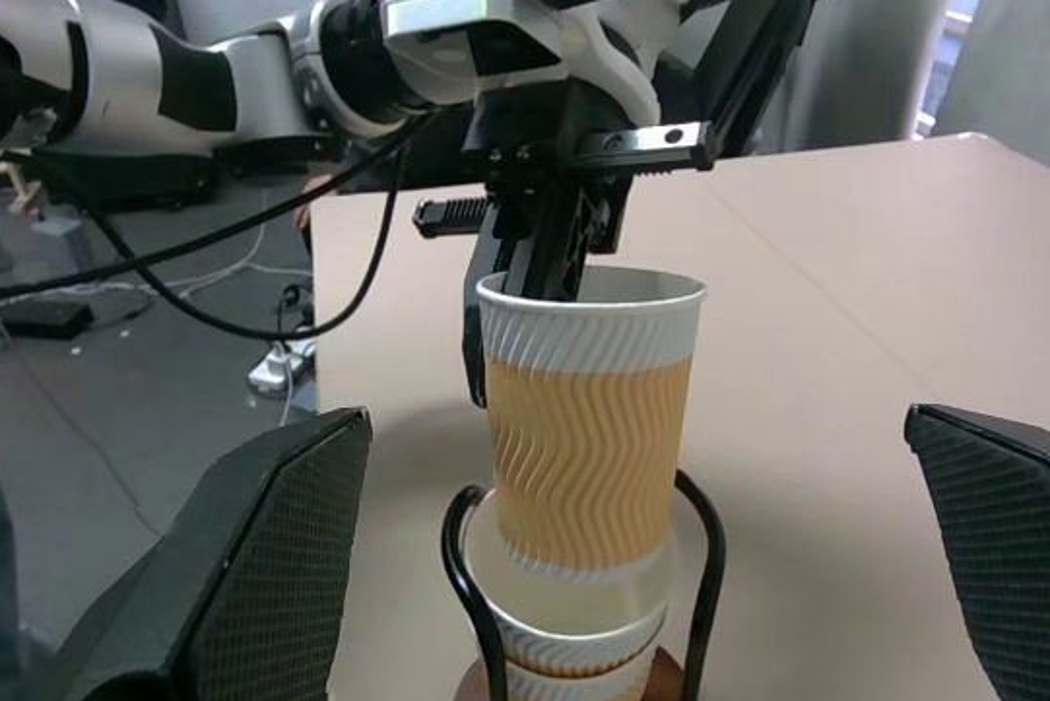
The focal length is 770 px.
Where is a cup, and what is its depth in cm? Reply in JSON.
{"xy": [589, 375], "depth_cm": 19.3}
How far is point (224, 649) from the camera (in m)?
0.06
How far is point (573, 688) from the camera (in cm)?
23.5
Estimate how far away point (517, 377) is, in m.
0.20
